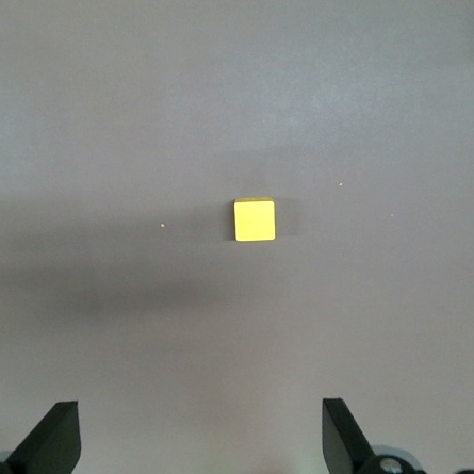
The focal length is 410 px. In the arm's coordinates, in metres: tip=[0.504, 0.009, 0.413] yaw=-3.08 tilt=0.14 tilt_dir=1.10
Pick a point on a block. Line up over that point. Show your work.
Block: at (255, 221)
Spot straight below the gripper: (237, 235)
Gap right in the picture ≈ 0.022 m
Gap up in the picture ≈ 0.019 m
Picture right, in the arm's axes = (cos(yaw), sin(yaw)) = (cos(-3.08), sin(-3.08)) = (-0.998, -0.062)
Picture up, in the arm's axes = (-sin(yaw), cos(yaw)) = (0.062, -0.998)
Move = gap right × picture right + gap up × picture up = 0.022 × (-0.998, -0.062) + 0.019 × (0.062, -0.998) = (-0.021, -0.020) m
Goal = tip + move = (0.504, 0.009) + (-0.021, -0.020) = (0.483, -0.011) m
Length of the move = √((-0.021)² + (-0.020)²) = 0.029 m
Lined up to begin with (within 0.02 m)? 0.029 ≥ 0.02, so no
